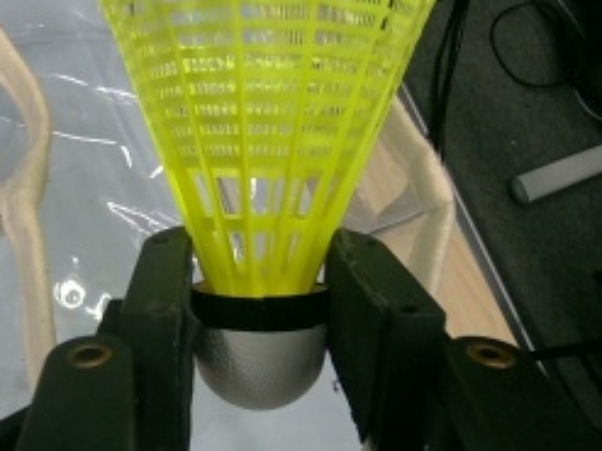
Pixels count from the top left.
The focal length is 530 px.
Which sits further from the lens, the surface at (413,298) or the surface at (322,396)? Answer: surface at (322,396)
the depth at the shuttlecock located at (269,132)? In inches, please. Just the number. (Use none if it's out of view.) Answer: 3.3
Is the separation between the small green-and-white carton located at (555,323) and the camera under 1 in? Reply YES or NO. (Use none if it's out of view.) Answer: none
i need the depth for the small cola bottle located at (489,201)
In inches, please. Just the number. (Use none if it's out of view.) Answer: none
